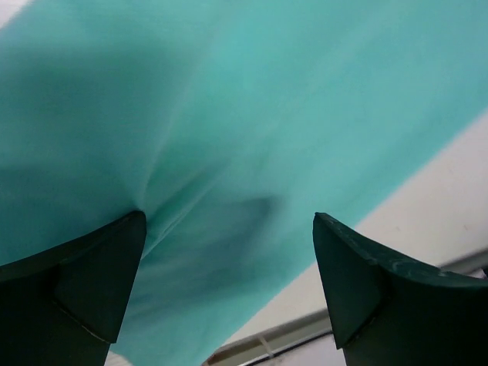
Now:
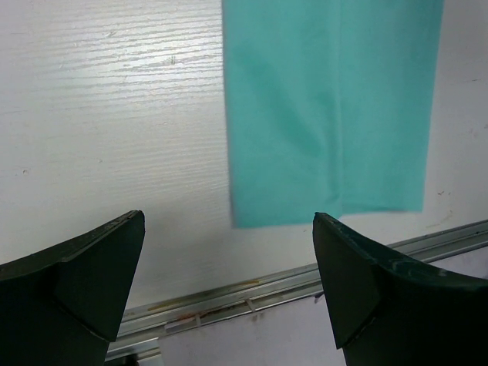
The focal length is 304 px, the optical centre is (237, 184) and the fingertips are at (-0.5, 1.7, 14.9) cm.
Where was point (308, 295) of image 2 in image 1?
[324, 332]
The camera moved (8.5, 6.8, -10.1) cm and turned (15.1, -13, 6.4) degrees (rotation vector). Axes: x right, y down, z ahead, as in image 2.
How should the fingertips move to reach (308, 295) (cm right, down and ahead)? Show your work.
In image 1: (324, 332)
Lens distortion: small
With the camera's turn undone = (324, 332) rotated by (-15.1, 13, -6.4) degrees = (461, 457)
Parallax in y = 457 - 295 = 162 px
Pixels from centre = 457 - 184 = 273 px
Depth = (focal length · move down - pixels from centre · move ahead) / parallax = (304 · 6.8 - 273 · (-10.1)) / 162 = (2067.2 - (-2757.3)) / 162 = 4824.5 / 162 = 29.8 cm
Right of the camera = (x - centre x) · depth / focal length = (308 - 237) · 29.8 / 304 = 7.0 cm
Down from the camera = (y - centre y) · depth / focal length = (295 - 184) · 29.8 / 304 = 10.9 cm
From the fingertips = (right, down, depth) - fingertips = (7.0, 10.9, 29.8) - (-0.5, 1.7, 14.9) = (7.5, 9.2, 14.9) cm
If I closed now, would that point be between the fingertips? no
